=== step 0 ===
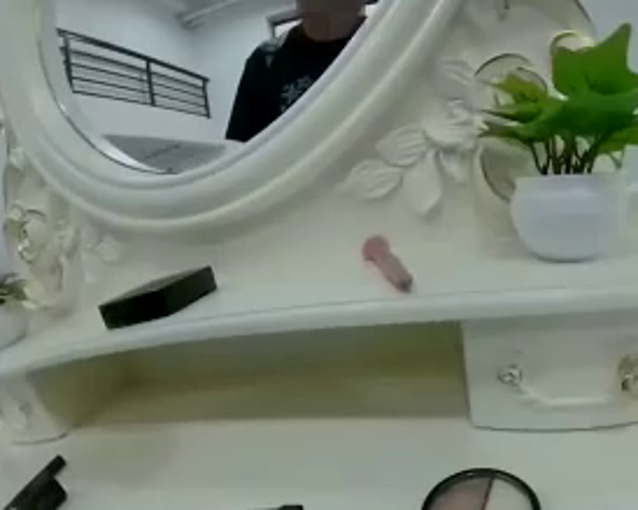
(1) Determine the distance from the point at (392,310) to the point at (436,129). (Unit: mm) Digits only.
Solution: 155
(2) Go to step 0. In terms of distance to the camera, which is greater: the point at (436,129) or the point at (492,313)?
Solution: point at (436,129)
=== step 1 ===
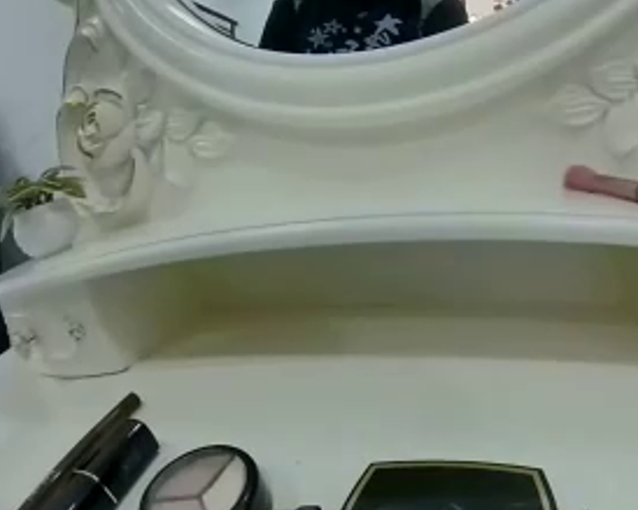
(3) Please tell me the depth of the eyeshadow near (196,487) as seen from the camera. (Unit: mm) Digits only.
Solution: 119
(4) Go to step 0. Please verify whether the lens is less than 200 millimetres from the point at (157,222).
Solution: No.
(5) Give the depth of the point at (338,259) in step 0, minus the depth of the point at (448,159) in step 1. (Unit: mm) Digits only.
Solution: 46
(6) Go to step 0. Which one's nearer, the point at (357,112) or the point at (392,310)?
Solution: point at (392,310)
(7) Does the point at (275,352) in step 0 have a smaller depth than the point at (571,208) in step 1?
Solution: No.
